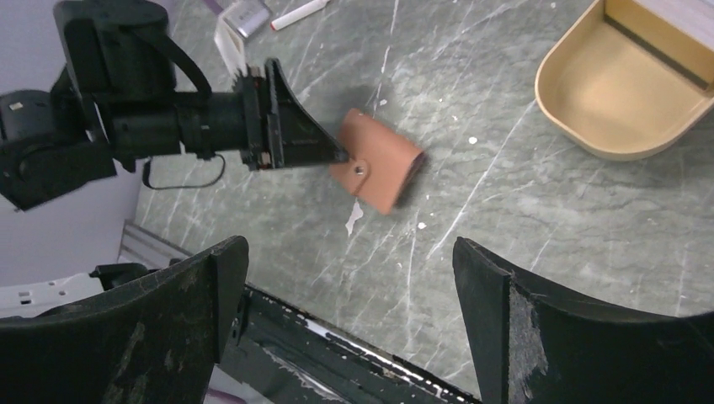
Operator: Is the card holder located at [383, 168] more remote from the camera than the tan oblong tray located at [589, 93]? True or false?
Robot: true
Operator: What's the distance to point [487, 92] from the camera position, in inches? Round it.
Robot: about 13 in
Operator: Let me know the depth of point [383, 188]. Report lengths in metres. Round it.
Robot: about 0.37 m
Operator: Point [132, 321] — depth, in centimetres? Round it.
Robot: about 8 cm
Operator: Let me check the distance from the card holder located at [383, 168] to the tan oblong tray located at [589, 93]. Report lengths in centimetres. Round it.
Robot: about 19 cm
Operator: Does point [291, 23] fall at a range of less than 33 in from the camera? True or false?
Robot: true
